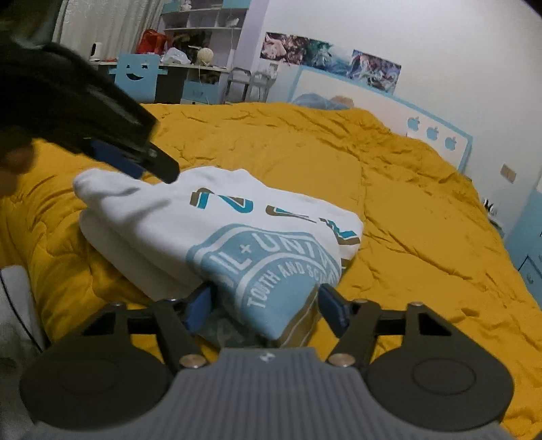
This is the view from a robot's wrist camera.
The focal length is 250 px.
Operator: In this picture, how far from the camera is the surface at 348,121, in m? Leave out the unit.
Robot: 1.48
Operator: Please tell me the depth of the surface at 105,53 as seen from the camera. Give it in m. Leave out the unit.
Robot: 1.76
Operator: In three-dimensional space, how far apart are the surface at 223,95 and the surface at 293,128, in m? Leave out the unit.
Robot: 1.21
